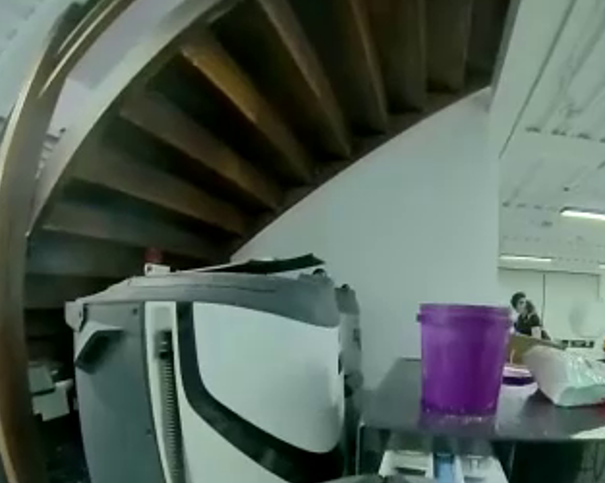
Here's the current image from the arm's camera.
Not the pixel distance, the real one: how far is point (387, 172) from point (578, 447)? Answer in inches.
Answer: 71.0
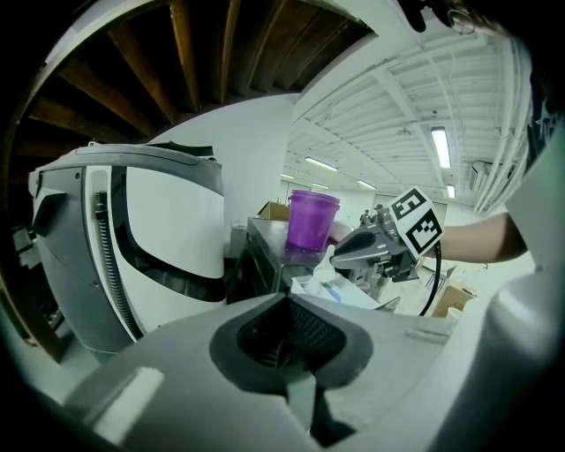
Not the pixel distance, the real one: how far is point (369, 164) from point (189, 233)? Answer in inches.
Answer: 174.5
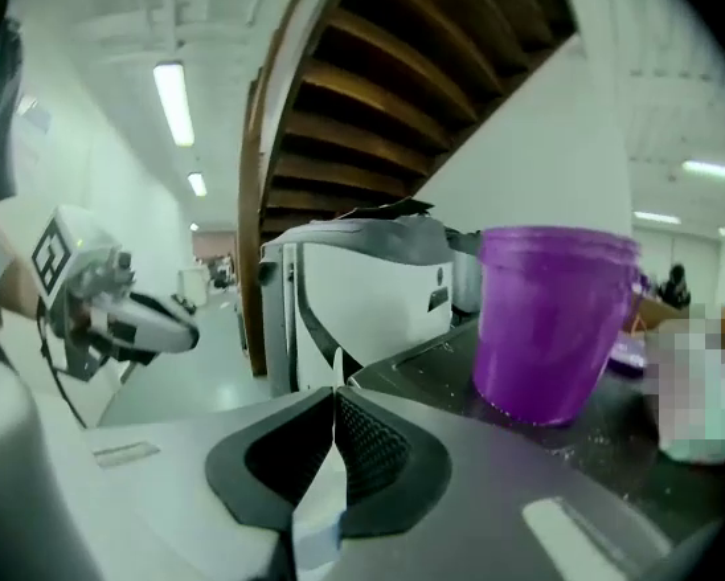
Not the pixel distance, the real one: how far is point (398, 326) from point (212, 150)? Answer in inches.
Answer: 137.8
